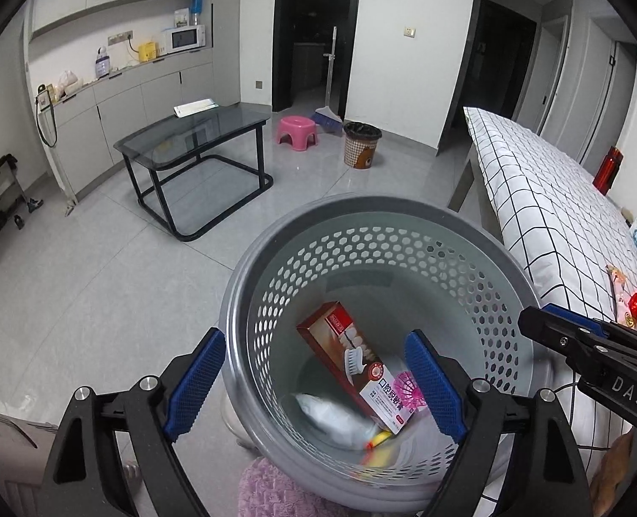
depth reading for point (373, 281) (m): 0.32
camera depth of point (128, 130) (m): 1.49
farther from lens, point (418, 292) or point (396, 107): point (396, 107)
